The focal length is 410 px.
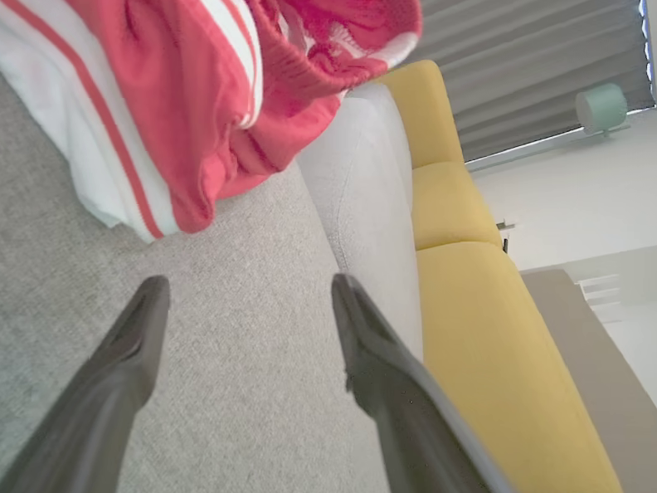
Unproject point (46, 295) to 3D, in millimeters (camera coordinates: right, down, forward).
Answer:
(-83, 15, 106)

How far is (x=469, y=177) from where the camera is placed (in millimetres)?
2525

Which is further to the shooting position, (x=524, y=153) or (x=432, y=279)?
(x=524, y=153)

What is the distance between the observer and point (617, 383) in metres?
1.346

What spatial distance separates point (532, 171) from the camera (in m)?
3.040

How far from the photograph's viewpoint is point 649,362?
1.691 metres

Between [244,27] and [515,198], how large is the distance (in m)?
2.878

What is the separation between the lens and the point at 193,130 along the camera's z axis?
10.1cm

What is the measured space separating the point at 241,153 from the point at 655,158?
3122mm

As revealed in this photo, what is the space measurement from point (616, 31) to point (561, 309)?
2571 millimetres

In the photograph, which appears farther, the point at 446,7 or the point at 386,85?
the point at 446,7

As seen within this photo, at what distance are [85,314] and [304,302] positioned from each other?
0.176 metres

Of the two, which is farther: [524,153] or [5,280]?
[524,153]

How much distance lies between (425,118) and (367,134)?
5.890 feet

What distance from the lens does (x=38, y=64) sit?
107 mm

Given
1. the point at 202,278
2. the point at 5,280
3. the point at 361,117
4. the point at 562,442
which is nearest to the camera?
the point at 5,280

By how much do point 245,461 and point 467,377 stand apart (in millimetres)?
999

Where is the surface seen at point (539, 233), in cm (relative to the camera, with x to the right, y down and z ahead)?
(104.3, -6.3, 226.6)

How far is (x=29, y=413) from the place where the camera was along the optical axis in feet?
0.312

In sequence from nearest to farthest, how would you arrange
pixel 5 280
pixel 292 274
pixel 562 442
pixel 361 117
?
pixel 5 280 → pixel 292 274 → pixel 562 442 → pixel 361 117

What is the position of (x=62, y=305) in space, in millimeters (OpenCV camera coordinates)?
(-80, 18, 111)

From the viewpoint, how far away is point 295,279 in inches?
10.95

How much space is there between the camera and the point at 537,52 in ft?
10.876
